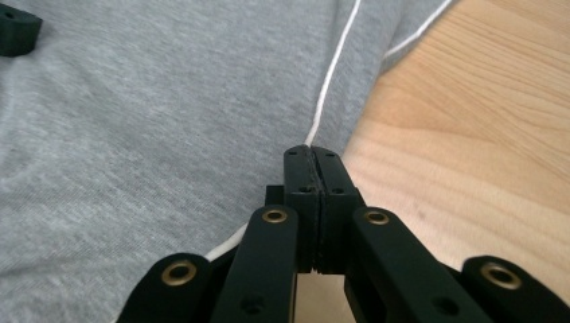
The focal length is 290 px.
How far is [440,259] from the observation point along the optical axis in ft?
0.381

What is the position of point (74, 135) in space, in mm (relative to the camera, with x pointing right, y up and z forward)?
(-77, 10, 107)

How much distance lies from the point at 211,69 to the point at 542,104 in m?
0.169

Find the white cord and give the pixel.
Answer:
(328, 74)

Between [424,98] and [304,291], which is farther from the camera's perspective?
[424,98]

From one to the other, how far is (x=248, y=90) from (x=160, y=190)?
57 millimetres

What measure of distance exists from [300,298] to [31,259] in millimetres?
87

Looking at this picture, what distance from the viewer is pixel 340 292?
109mm

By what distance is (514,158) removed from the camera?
13.7 cm

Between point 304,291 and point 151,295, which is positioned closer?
point 151,295

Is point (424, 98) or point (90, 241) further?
point (424, 98)

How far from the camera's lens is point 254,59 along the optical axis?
0.465ft

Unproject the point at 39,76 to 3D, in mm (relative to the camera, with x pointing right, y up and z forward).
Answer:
(-101, 35, 120)

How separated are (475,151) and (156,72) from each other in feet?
0.499

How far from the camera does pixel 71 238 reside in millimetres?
91

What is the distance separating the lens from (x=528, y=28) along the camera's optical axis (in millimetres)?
174

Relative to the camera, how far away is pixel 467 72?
0.515 ft

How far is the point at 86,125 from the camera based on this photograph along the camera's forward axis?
0.110 m
